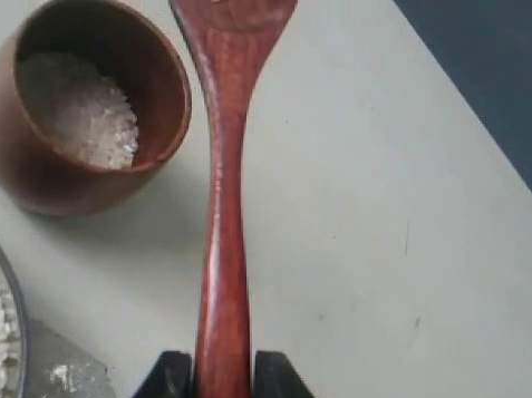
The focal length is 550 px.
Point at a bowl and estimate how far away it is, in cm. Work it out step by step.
Position in the image: (48, 181)
Edge pixels: (1, 186), (158, 29)
Apparent span = sqrt((158 - 1)^2 + (186 - 29)^2) = 222 px
Real span: about 8.5 cm
Distance = focal length * real span / apparent span = 550 * 8.5 / 222 = 21.1 cm
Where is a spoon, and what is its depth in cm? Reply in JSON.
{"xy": [232, 36], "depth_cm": 13.6}
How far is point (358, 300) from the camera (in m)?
0.347
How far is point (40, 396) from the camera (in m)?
0.241
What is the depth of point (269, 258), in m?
0.316
